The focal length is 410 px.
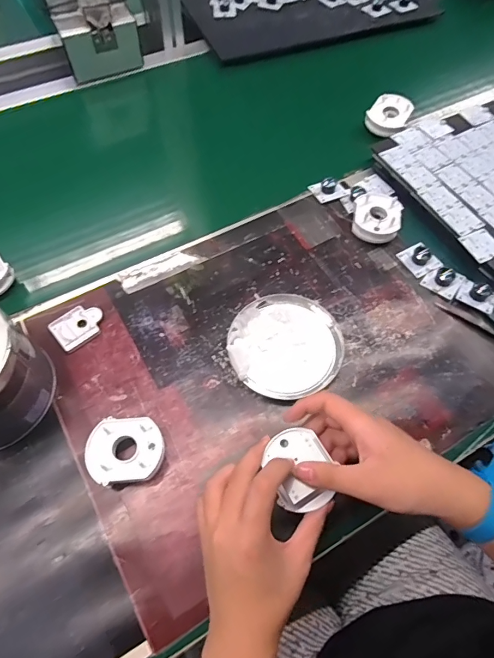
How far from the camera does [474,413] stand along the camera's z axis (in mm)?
445

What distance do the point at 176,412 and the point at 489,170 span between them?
54.5cm

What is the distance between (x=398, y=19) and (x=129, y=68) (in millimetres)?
543

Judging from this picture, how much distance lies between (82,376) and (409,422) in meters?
0.36

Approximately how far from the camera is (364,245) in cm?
54.9

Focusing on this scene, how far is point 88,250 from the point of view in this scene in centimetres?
55.2

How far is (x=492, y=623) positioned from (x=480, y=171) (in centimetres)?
56.7

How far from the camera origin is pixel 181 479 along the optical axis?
408 millimetres

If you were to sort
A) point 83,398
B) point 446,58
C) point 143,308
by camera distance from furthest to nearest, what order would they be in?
point 446,58
point 143,308
point 83,398

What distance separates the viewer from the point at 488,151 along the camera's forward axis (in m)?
0.60

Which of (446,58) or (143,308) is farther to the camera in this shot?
(446,58)

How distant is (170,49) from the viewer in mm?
777

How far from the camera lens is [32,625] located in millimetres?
350

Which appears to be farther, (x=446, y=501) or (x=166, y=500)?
(x=166, y=500)

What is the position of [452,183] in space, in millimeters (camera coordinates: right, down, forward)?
(286, -202, 571)

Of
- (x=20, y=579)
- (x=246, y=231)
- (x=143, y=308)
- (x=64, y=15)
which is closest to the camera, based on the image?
(x=20, y=579)

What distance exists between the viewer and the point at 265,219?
1.878 feet

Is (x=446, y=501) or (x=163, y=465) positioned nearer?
(x=446, y=501)

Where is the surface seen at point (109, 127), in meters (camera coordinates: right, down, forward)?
(-0.274, -0.401, 0.819)

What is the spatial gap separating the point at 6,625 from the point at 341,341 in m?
0.41

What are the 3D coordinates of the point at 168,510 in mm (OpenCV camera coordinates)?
(-76, 174, 395)

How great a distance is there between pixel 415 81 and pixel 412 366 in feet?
2.20

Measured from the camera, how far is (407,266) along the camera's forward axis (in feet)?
1.75
